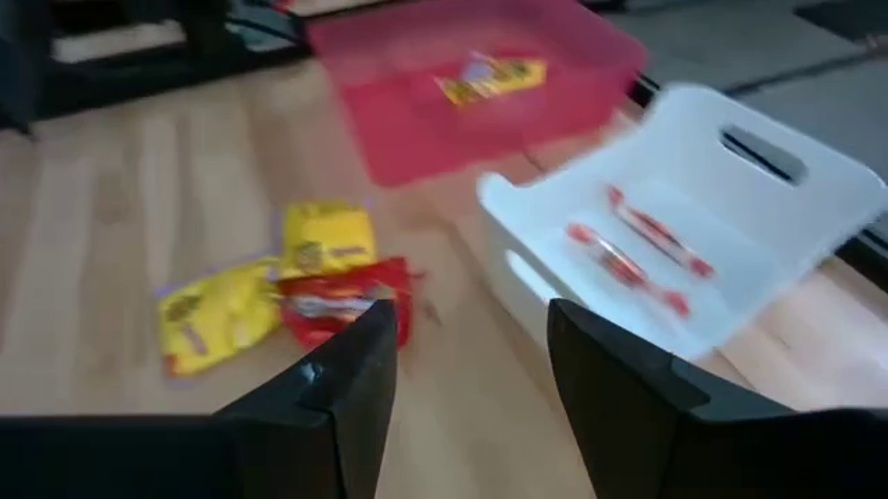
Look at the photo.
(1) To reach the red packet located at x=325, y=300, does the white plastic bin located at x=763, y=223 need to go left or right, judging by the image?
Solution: left
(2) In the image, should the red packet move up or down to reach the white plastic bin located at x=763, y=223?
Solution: up
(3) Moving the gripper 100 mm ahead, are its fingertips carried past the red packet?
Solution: no
